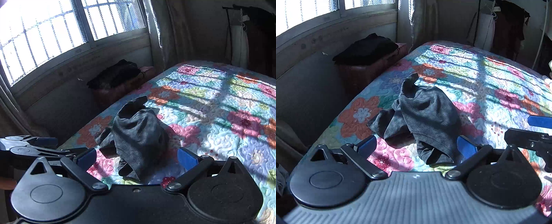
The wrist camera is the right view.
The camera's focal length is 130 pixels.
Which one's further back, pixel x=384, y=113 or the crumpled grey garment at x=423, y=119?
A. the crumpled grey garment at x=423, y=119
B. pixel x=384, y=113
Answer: B
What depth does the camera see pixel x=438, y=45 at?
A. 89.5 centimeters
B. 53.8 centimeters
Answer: A
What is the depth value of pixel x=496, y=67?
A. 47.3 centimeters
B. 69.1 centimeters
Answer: B
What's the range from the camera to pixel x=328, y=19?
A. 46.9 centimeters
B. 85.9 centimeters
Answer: A
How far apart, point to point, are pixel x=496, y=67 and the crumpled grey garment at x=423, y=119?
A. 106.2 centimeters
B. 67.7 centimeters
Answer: B
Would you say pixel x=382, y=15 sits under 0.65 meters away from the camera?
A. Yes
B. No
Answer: B
